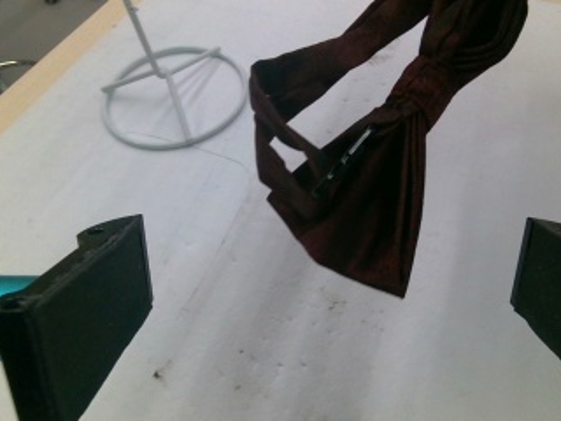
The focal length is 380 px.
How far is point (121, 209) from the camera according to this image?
30.0 cm

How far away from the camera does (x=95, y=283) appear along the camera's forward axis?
2.73 inches

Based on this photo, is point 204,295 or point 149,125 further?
point 149,125

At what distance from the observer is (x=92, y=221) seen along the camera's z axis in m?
0.296

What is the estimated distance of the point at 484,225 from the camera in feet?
0.890

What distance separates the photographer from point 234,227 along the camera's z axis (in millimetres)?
285

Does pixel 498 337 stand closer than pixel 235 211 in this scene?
Yes

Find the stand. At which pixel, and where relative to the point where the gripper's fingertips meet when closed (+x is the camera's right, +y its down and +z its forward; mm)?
(170, 93), offset (-109, -109, 222)

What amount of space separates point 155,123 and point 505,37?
298 mm

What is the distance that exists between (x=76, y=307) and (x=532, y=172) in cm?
33.0

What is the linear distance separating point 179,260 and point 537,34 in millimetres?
416

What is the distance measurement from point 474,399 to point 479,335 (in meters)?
0.037

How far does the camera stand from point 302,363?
0.758ft

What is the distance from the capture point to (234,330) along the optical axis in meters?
0.245

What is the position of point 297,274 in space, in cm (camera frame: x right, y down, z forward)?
(1.2, 4.4, 26.2)

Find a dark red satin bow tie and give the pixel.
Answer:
(377, 165)

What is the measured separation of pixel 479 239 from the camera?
0.266 meters

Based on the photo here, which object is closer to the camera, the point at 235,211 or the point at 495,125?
the point at 235,211

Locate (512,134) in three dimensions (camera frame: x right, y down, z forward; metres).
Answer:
(0.197, -0.065, 0.314)
